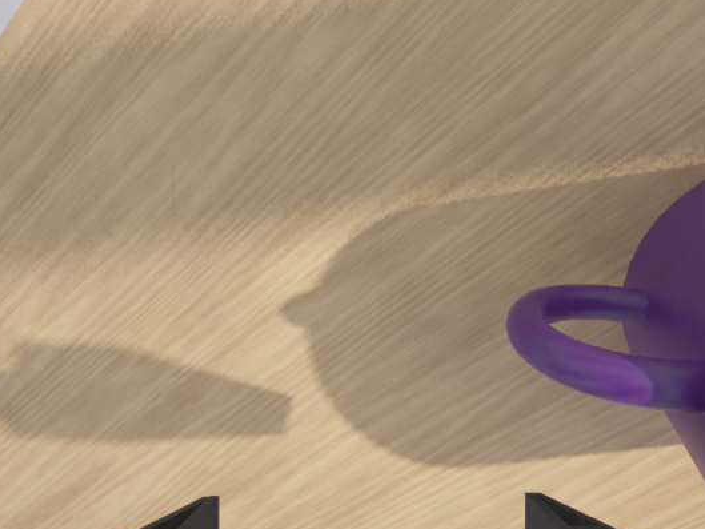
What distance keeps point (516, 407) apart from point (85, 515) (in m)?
0.200

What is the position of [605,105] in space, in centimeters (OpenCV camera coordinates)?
(7.2, -4.5, 14.5)

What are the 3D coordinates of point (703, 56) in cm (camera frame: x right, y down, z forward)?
(9.4, -5.6, 13.6)

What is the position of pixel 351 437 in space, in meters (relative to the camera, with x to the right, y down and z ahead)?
(0.000, 0.065, 0.197)

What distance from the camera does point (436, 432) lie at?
18.8 cm

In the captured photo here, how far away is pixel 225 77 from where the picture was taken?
0.169 metres

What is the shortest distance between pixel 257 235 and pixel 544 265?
9.6 centimetres

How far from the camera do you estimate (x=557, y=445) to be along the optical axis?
0.584 ft

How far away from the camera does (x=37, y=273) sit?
210 millimetres

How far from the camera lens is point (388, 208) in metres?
0.169

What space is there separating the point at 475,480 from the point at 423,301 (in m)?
0.071

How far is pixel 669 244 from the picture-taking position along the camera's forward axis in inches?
5.29

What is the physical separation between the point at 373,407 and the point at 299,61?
0.397 ft

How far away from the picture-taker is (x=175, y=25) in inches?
6.63

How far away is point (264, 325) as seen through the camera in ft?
0.631

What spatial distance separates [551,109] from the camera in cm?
14.9
